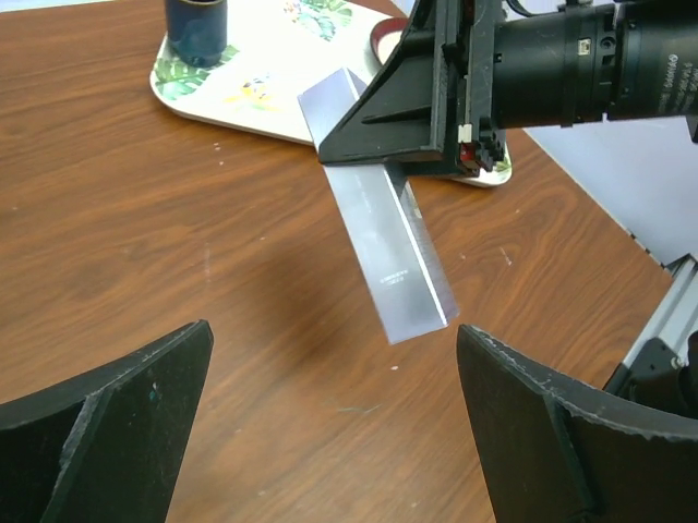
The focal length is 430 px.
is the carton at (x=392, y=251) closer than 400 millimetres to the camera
yes

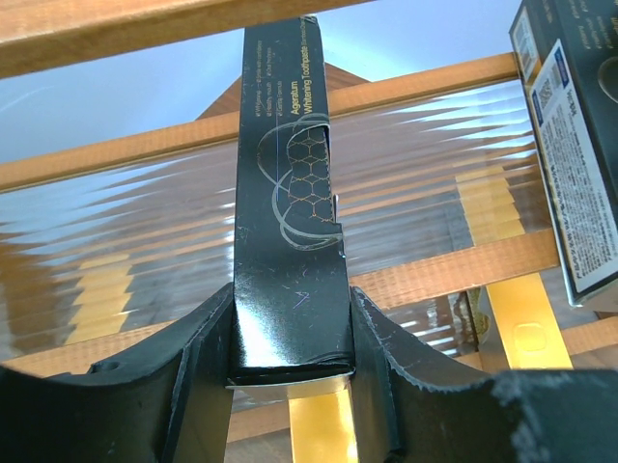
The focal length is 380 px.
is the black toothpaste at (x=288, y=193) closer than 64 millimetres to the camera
no

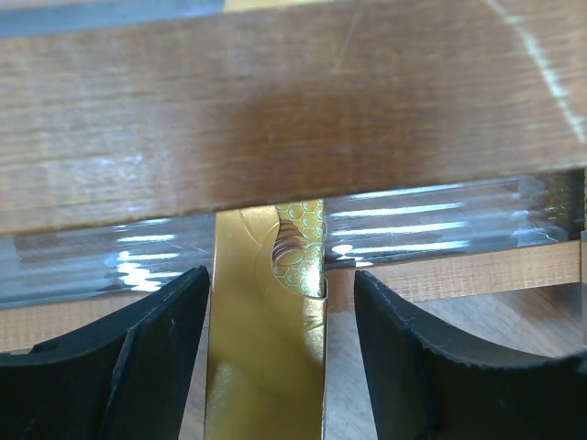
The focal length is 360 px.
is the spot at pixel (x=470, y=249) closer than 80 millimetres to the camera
no

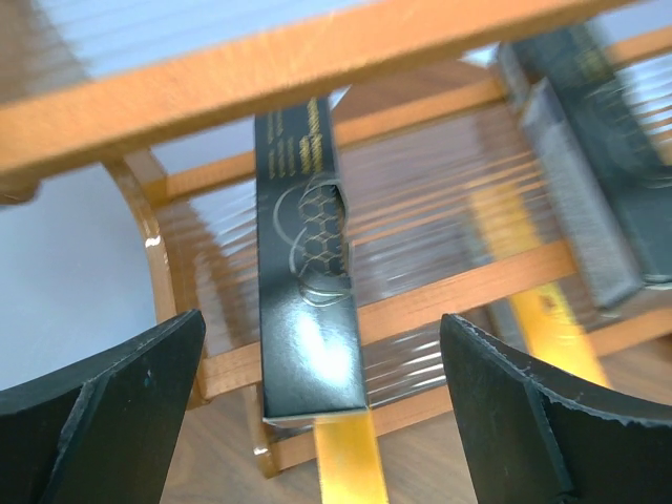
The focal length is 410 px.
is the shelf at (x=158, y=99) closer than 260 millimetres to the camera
yes

